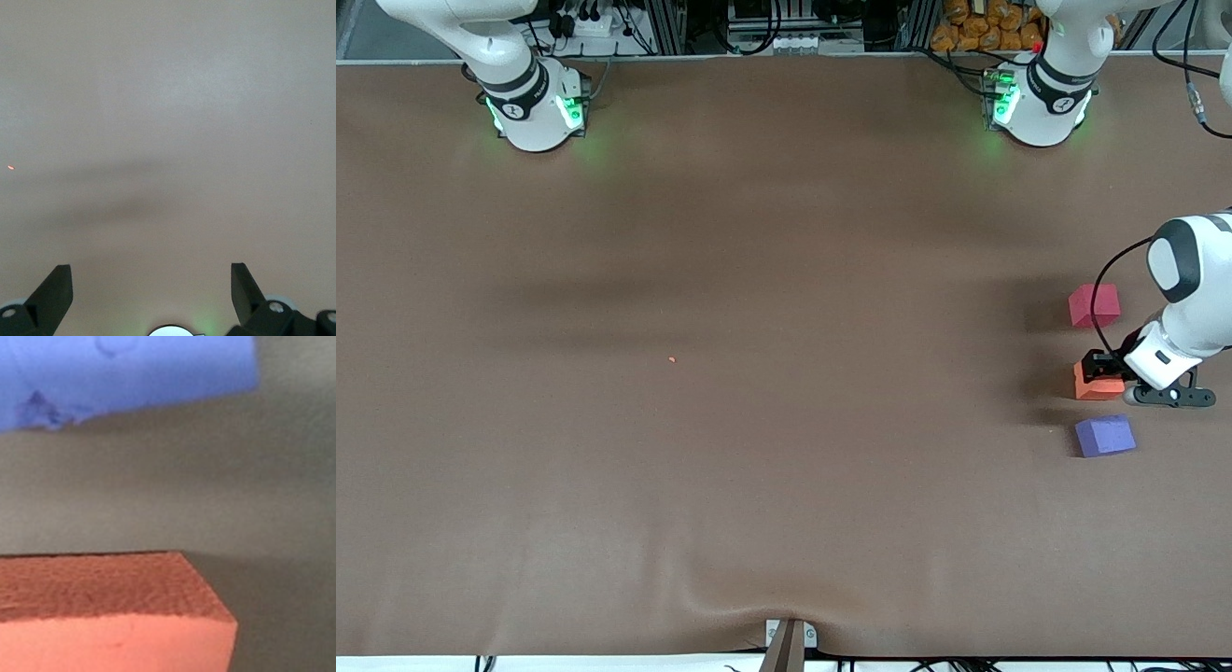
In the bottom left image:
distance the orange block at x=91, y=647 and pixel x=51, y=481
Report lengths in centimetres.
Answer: Approx. 6.8 centimeters
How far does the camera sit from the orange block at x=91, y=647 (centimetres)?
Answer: Approx. 13.3 centimeters
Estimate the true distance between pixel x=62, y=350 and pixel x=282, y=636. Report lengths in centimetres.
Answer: Approx. 11.8 centimeters
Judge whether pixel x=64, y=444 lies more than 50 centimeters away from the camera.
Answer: No
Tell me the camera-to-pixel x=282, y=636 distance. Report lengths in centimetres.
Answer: Approx. 20.4 centimeters
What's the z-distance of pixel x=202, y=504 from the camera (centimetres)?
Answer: Approx. 19.5 centimeters
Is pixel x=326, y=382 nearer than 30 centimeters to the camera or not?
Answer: Yes
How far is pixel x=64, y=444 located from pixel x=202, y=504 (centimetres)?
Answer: Approx. 4.4 centimeters
